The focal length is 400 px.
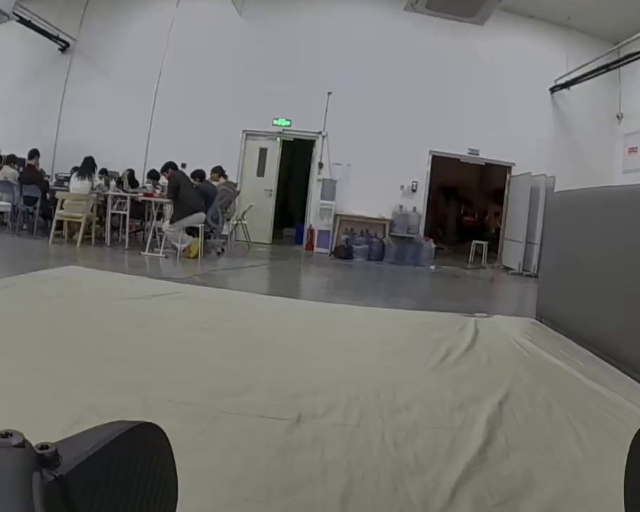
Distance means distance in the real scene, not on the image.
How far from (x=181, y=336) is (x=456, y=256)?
736.3 cm

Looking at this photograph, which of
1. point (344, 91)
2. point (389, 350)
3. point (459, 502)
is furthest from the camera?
point (344, 91)

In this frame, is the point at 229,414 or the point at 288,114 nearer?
the point at 229,414

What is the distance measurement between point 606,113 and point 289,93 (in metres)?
6.645

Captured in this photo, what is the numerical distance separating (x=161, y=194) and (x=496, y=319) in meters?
4.794

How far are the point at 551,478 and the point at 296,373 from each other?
0.533m

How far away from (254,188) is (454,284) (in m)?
4.037

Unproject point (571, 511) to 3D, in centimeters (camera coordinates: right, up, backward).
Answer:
(29.7, -33.6, -36.9)

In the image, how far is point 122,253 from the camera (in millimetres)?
4870

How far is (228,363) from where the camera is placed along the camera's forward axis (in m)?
0.846

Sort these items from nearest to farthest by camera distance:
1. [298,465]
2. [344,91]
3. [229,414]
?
[298,465] → [229,414] → [344,91]

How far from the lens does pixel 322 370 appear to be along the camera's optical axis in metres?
0.851

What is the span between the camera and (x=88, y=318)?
38.75 inches

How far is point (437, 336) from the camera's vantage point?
1138 mm

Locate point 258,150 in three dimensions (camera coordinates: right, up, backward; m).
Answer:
(-1.183, 1.919, -7.215)

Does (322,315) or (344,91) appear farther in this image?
(344,91)

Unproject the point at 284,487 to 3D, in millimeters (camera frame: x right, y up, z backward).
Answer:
(-57, -294, -460)

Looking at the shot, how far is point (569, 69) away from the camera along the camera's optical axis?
6.527 m

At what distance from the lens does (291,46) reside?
6875 mm

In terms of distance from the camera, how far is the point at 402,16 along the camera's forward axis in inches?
262.55

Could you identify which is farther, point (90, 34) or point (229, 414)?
point (90, 34)

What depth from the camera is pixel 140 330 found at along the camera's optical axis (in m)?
0.964

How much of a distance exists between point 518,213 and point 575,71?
3544 millimetres
